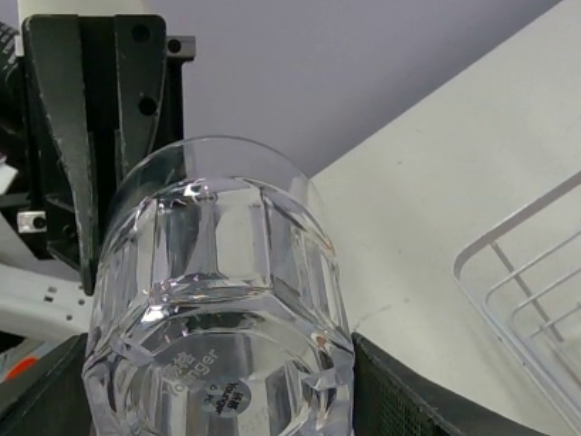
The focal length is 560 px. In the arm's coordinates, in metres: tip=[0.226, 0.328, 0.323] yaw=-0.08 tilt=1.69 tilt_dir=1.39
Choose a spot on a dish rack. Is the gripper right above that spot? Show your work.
Dish rack: pixel (567, 277)
Where the gripper would land: (217, 328)
Gap right in the image ≈ 0.094 m
Gap up in the image ≈ 0.201 m
Image right, in the arm's axes = (cos(yaw), sin(yaw)) = (cos(-0.08), sin(-0.08)) = (0.997, -0.080)
Image up, in the arm's axes = (-sin(yaw), cos(yaw)) = (0.080, 0.997)
Move = gap right × image right + gap up × image up = 0.094 × (0.997, -0.080) + 0.201 × (0.080, 0.997) = (0.110, 0.193) m
Target = tip + move = (0.226, 0.328) + (0.110, 0.193) = (0.336, 0.521) m
Distance to move = √(0.110² + 0.193²) = 0.222 m
Lined up (within 0.02 m)? 0.222 ≥ 0.02, so no
